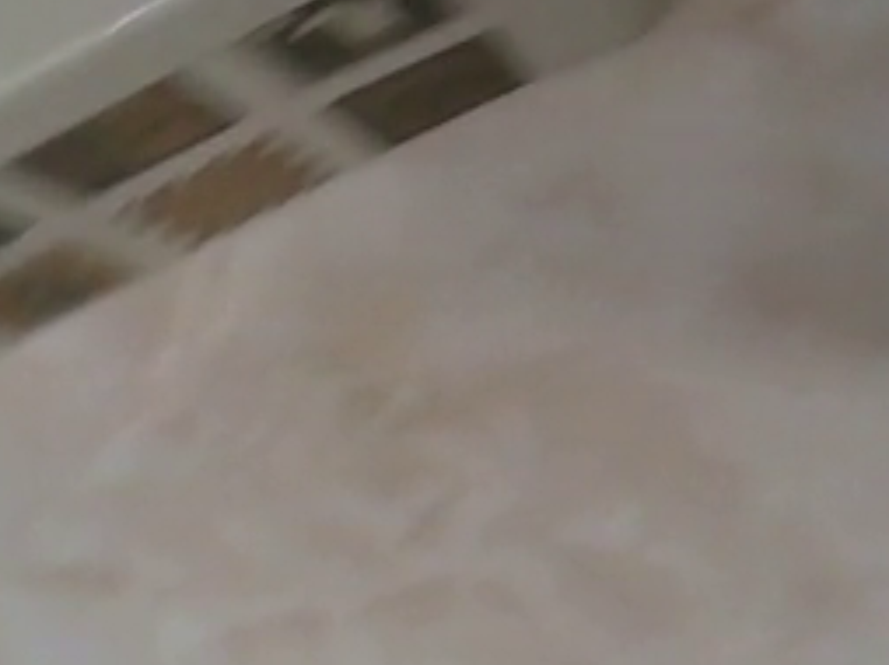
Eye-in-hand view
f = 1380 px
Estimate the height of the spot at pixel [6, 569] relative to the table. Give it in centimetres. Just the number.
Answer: 0.0
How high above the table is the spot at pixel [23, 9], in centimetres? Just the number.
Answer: 8.5
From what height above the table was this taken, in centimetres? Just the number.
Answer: 22.1
